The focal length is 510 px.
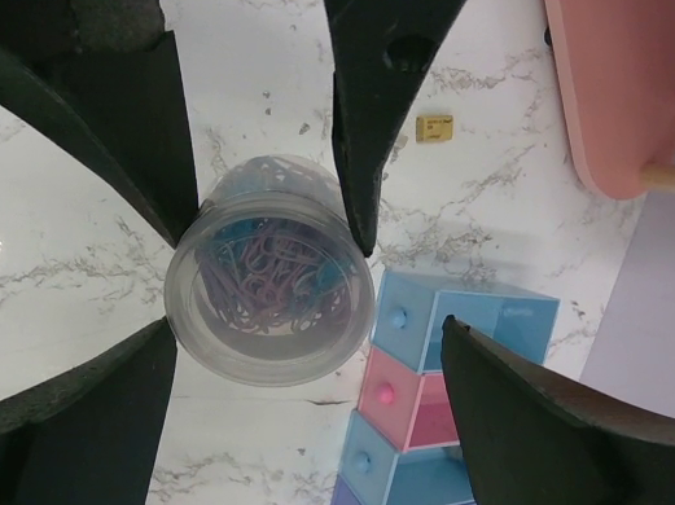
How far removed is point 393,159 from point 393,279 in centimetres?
10.8

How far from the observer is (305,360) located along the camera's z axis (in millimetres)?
155

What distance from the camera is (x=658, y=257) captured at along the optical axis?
24.97 inches

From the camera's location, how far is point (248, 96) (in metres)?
0.381

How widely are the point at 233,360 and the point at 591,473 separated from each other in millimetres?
105

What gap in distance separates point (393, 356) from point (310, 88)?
0.794 feet

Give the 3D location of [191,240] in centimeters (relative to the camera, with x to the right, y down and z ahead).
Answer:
(-4.0, -0.3, 13.6)

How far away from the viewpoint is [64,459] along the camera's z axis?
0.080 meters

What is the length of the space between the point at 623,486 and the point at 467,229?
47.1cm

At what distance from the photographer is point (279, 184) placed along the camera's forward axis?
150mm

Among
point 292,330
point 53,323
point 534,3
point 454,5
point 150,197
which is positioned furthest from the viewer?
point 534,3

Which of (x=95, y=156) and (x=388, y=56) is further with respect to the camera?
(x=95, y=156)

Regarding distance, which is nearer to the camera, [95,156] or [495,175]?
[95,156]

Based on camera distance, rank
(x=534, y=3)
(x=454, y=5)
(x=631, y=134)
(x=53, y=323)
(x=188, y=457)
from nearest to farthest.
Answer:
(x=454, y=5) → (x=53, y=323) → (x=188, y=457) → (x=534, y=3) → (x=631, y=134)

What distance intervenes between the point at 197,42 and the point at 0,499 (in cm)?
34.6

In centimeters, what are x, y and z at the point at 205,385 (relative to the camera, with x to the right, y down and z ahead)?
(-11.2, 11.2, 42.0)

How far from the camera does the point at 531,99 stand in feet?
1.706

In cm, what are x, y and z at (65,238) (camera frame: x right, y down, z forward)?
(-18.9, -0.9, 34.2)

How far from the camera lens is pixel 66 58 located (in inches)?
3.60

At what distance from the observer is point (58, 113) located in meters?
0.094

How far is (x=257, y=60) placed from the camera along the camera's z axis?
37.7cm

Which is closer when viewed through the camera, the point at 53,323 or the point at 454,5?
the point at 454,5

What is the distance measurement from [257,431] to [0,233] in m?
0.267
